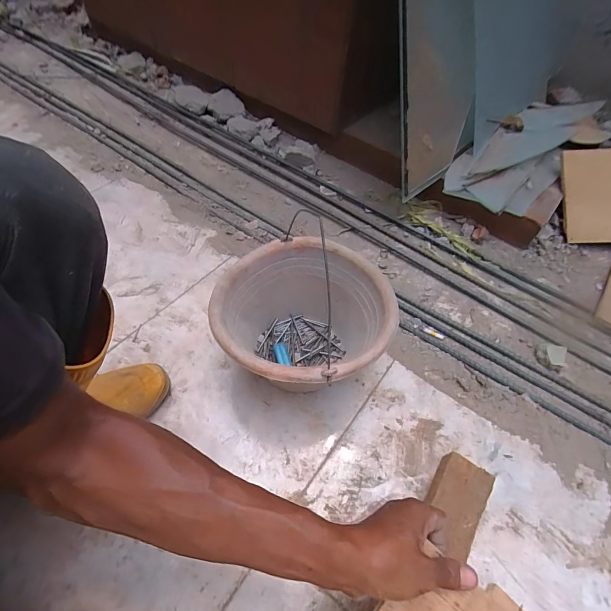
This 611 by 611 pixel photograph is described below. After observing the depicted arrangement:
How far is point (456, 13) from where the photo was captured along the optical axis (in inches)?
20.80

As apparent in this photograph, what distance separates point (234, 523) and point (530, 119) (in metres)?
1.172

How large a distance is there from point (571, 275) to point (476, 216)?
9.72 inches

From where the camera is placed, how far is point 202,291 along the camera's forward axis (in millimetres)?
712

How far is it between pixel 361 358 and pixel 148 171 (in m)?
0.805

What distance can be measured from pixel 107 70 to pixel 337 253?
1.296 meters

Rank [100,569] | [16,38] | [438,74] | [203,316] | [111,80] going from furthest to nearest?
1. [16,38]
2. [111,80]
3. [438,74]
4. [203,316]
5. [100,569]

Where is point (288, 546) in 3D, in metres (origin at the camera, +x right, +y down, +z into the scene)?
(-0.013, 0.184, 0.272)

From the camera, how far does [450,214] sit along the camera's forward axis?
88.4 centimetres

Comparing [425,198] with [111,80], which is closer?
[425,198]

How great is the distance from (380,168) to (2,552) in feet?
3.458

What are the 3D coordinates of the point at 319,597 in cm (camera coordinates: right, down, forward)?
(1.7, 36.3, 44.3)

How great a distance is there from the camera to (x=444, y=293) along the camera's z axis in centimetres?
75.3

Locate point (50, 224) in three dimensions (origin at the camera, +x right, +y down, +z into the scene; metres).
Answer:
(-0.169, -0.053, 0.237)

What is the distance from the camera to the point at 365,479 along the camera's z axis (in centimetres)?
52.9

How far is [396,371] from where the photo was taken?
636mm

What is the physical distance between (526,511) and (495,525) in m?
0.055

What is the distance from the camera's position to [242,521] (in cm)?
27.4

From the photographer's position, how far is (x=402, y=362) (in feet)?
2.123

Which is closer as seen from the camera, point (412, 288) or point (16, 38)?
point (412, 288)

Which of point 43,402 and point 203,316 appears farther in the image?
point 203,316

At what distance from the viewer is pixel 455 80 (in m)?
0.825

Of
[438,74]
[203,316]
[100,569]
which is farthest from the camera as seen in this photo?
[438,74]
